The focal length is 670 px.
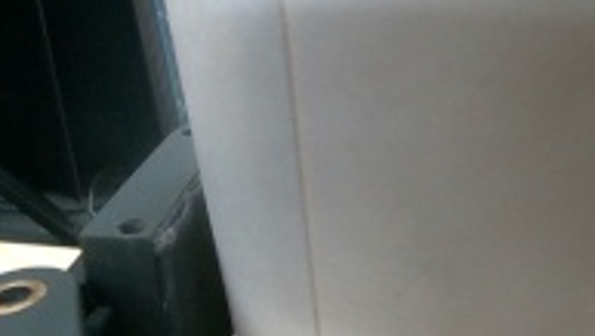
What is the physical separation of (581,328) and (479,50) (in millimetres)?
29

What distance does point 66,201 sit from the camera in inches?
61.22

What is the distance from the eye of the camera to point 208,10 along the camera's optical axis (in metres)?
0.05

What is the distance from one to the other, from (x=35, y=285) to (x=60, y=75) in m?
1.39

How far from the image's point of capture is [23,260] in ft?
1.67

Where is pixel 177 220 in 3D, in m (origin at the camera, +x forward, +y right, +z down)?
(0.077, -0.013, 0.006)

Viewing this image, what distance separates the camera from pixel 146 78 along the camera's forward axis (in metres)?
1.51

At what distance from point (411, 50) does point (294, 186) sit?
0.056 ft

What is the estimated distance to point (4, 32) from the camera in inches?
52.66

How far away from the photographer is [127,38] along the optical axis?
4.758 ft

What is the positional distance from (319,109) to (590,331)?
0.105ft

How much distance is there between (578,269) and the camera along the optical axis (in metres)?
0.05

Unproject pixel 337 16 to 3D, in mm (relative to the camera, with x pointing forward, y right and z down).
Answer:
(46, 3, -11)

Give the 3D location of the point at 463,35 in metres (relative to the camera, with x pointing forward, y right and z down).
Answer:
(0.044, 0.011, -0.009)

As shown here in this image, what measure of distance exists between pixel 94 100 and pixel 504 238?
4.829ft

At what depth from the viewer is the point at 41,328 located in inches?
2.63

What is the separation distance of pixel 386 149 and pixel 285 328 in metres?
0.03

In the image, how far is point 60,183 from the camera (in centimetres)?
153.1
